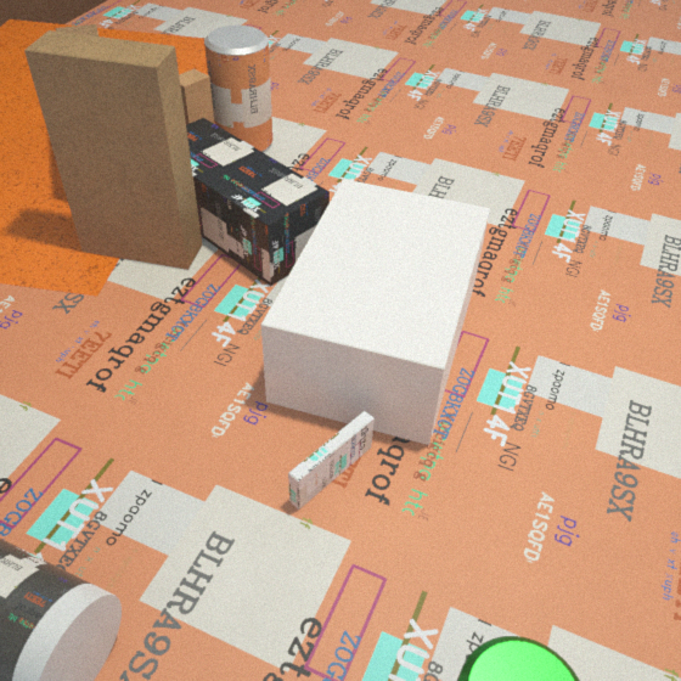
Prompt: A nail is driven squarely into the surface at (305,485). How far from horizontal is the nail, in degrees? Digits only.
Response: 0

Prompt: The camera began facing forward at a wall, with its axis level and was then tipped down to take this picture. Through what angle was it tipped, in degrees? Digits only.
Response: 46

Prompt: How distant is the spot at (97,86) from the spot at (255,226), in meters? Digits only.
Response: 0.164

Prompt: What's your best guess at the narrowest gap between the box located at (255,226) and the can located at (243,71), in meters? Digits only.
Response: 0.043

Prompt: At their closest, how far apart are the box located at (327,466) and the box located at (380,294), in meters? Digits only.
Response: 0.012

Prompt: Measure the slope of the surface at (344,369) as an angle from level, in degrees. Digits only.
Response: 90

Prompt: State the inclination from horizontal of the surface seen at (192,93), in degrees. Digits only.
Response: 90

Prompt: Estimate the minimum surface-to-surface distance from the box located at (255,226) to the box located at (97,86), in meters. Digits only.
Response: 0.008

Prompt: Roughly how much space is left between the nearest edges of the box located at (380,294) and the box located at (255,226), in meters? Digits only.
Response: 0.012

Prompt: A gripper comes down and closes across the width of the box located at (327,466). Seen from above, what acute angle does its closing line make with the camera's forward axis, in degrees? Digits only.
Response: 46

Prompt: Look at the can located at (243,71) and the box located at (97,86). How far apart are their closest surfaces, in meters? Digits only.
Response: 0.159

